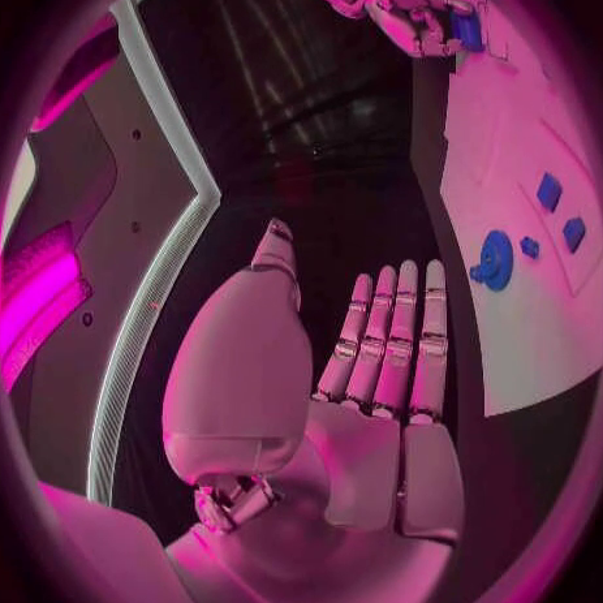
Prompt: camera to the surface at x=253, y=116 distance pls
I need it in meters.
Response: about 1.109 meters

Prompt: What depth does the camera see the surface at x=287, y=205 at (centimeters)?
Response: about 116.9 centimeters

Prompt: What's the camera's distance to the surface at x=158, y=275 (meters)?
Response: about 1.337 meters

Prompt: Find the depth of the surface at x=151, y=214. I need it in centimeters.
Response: about 124.5 centimeters

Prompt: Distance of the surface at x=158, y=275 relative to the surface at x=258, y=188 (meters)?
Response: about 1.155 meters

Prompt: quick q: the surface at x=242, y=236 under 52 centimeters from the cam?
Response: no

